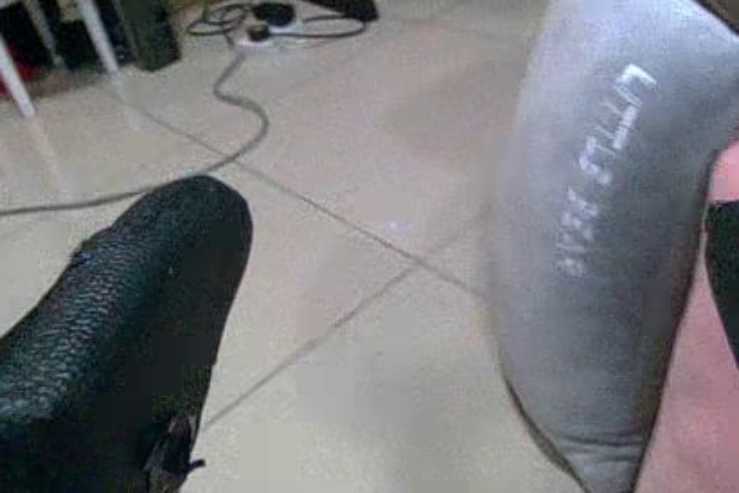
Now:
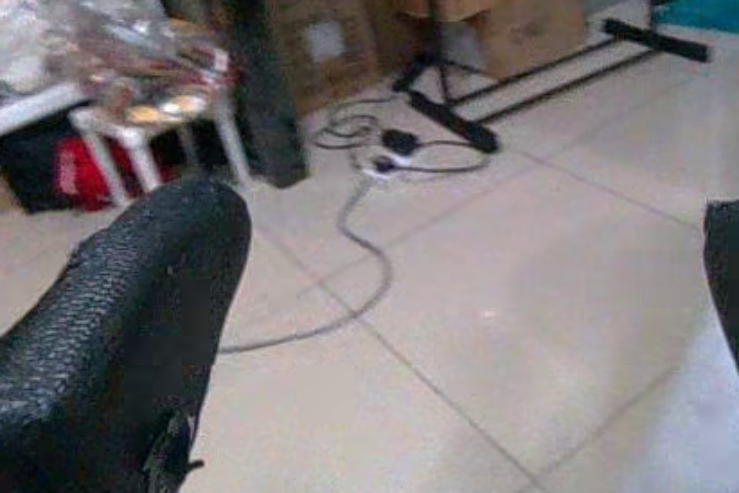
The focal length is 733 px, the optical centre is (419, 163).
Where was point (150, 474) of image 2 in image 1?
on the gripper
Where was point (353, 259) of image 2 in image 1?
[228, 117]
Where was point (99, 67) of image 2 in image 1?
out of view
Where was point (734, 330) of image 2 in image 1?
on the gripper
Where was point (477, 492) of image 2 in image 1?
[360, 281]
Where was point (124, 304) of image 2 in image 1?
on the gripper
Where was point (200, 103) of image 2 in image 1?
out of view
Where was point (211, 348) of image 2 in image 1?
on the gripper
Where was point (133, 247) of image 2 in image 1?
on the gripper
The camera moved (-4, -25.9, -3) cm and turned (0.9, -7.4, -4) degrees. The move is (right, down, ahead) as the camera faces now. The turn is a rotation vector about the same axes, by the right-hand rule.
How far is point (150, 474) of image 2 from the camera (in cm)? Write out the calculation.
Match in image 1: it moves with the camera, so can't triangulate
Estimated depth ≈ 6.9 cm
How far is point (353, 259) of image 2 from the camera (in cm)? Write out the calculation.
Match in image 1: (228, 117)
Lens distortion: small
Without the rotation = (228, 117) rotated by (-0.9, 7.4, 4) degrees = (330, 120)
Shift in y = 120 - 259 = -139 px
Pixels from centre = 120 - 163 = -43 px
Depth = (focal length × move down - pixels from centre × move ahead) / shift = (733 × (-25.9) - (-43) × (-3)) / (-139) = (-18984.7 - 129) / (-139) = -19113.7 / (-139) = 137.5 cm
